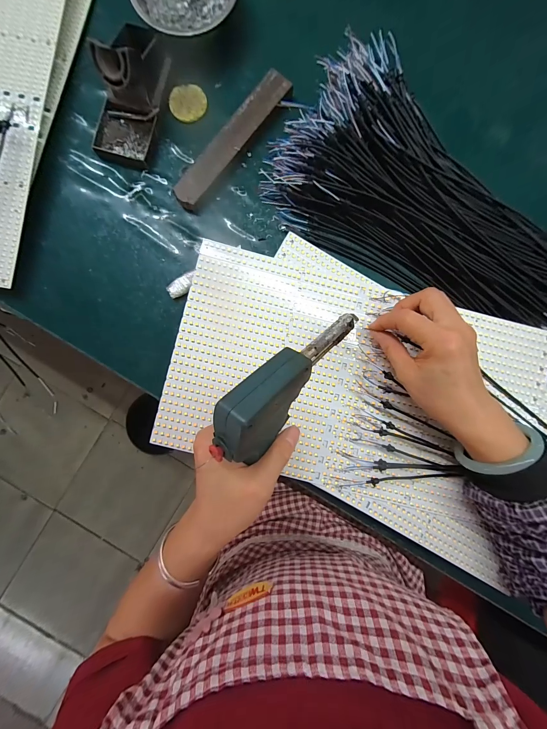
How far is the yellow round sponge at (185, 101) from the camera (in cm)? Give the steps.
Edge pixels: (188, 83), (188, 124)
Physical span ≈ 5.2 cm
Span in pixels = 124 − 83 = 41 px
Focal length ≈ 270 px
Depth = focal length × physical span ÷ span in pixels = 270 × 5.2 ÷ 41 = 34.2 cm
